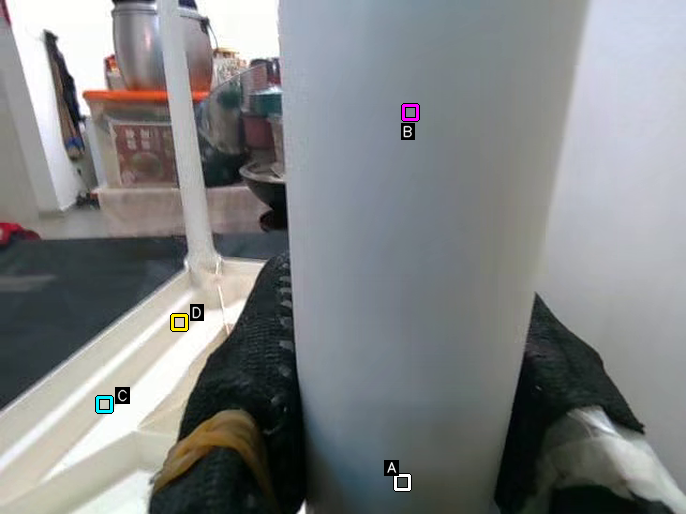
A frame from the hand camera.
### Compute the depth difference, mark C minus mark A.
26.4 centimeters farther.

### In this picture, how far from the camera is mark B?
Depth: 5.2 centimeters.

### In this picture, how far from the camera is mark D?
About 42.5 centimeters.

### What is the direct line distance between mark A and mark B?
Somewhere around 4.8 centimeters.

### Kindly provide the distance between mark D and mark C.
They're about 11.3 centimeters apart.

